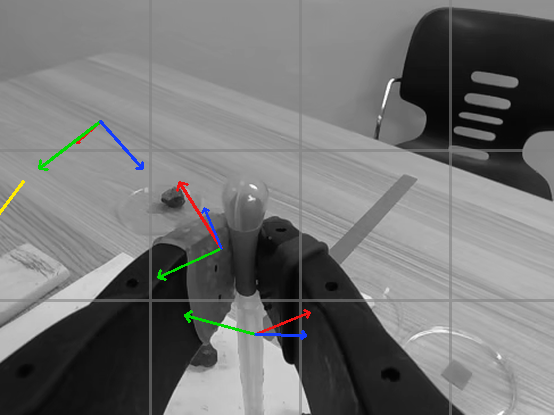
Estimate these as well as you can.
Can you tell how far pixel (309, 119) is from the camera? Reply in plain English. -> The distance between the camera and pixel (309, 119) comes out to 705 mm.
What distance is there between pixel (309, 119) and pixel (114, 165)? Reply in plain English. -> Between pixel (309, 119) and pixel (114, 165), the distance is 303 mm.
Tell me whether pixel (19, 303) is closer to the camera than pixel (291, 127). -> yes
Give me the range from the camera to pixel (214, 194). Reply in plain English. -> Looking through the camera, pixel (214, 194) is about 529 mm away.
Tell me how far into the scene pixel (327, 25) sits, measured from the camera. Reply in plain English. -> Pixel (327, 25) lies at roughly 1123 mm from the camera.
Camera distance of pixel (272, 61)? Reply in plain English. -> Measured from the camera, pixel (272, 61) is 1184 mm away.
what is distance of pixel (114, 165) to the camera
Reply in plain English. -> From the viewpoint of this photo, pixel (114, 165) is 570 mm away.
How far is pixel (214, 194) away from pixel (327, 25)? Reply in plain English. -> Pixel (327, 25) lies at a distance from pixel (214, 194) of about 765 mm.
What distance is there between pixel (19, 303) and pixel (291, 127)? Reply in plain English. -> The distance of pixel (19, 303) from pixel (291, 127) is about 437 mm.
